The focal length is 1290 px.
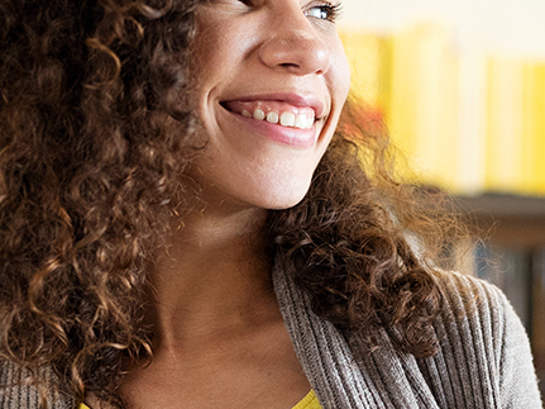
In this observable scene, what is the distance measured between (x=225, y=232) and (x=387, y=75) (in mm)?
1357

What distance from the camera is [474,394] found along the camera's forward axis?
933 millimetres

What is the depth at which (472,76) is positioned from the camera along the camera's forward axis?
7.53 feet

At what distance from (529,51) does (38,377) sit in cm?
178

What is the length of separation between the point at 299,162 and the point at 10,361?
11.8 inches

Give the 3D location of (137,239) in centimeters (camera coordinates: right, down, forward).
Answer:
(-10, 3, 96)

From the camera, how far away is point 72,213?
3.18ft

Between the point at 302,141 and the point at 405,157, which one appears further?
the point at 405,157

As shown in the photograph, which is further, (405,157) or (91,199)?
(405,157)

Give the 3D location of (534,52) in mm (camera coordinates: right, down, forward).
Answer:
(533, -311, 2586)

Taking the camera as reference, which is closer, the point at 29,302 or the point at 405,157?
the point at 29,302

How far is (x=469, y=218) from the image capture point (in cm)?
231

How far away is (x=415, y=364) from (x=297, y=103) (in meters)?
0.22

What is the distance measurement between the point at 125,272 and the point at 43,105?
0.44ft

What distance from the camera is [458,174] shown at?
7.53 ft

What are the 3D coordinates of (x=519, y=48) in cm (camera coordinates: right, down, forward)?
(50, -32, 259)

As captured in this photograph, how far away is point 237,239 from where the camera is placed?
1016 millimetres

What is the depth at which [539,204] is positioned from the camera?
2274mm

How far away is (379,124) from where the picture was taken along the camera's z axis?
4.03 ft

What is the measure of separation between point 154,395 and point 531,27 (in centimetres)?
178

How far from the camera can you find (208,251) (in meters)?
1.02
